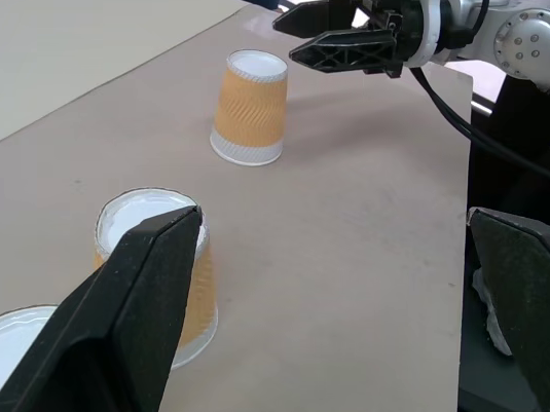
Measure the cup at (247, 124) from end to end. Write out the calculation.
Actual span: about 9.9 cm
Opposite edges: (243, 164), (255, 51)
Apparent span = sqrt((255 - 243)^2 + (164 - 51)^2) = 114 px
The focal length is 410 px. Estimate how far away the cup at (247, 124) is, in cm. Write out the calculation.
Depth = focal length * actual span / apparent span = 410 * 9.9 / 114 = 35.6 cm
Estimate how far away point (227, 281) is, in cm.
27.1
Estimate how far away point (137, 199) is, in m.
0.198
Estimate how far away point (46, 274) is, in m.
0.247
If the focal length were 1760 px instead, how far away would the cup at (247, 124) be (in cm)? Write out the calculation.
Depth = focal length * actual span / apparent span = 1760 * 9.9 / 114 = 152.8 cm
